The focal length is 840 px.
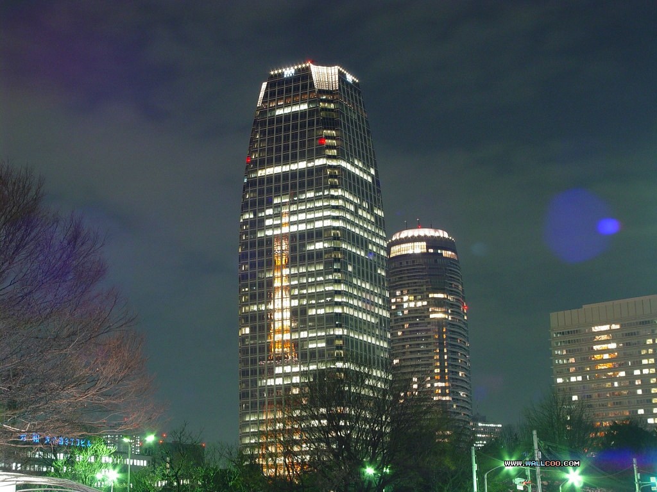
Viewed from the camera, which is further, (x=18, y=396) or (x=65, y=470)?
(x=65, y=470)

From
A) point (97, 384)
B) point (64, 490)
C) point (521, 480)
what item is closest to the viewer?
point (64, 490)

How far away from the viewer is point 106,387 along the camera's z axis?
36.2 meters

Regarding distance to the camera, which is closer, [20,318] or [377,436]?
[20,318]

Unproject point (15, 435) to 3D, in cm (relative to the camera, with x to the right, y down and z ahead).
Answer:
(-1296, 784, 3453)

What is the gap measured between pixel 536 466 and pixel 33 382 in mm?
36074

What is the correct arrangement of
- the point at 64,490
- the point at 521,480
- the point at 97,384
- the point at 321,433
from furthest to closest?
1. the point at 321,433
2. the point at 521,480
3. the point at 97,384
4. the point at 64,490

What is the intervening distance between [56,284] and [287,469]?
44531 mm

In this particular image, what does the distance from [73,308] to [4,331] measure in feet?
13.1

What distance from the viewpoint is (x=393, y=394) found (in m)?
76.6

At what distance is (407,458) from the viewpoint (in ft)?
239

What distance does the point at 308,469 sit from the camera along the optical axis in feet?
245

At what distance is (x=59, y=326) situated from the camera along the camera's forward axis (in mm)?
33219

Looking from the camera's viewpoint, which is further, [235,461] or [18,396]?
[235,461]

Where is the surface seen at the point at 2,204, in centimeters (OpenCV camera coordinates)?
(-1207, -153, 3095)

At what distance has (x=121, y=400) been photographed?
1526 inches

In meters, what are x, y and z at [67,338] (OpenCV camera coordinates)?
(-10.43, 3.70, 33.31)

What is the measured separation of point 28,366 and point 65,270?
4.14 m

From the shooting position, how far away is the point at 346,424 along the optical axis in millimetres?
74375

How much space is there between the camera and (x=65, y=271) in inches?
1323

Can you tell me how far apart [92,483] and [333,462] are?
63.7 ft

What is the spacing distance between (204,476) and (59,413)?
123 ft

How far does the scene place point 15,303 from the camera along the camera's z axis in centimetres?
3148
